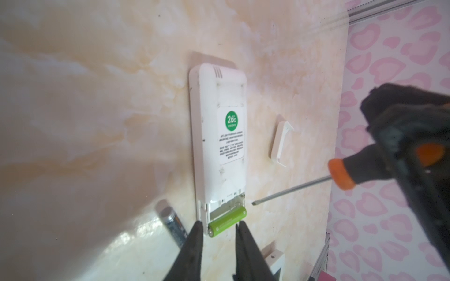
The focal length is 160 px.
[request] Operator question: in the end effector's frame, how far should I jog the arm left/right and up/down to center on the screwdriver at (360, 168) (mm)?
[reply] 80 millimeters to the right / 35 millimeters up
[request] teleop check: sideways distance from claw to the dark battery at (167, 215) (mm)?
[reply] 36 millimeters to the left
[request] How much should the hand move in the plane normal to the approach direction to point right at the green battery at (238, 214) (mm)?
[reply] 18 millimeters to the right / 30 millimeters down
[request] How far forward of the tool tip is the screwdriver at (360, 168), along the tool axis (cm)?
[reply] ~1.0 centimeters
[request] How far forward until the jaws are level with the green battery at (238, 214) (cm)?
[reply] ~3.6 centimeters
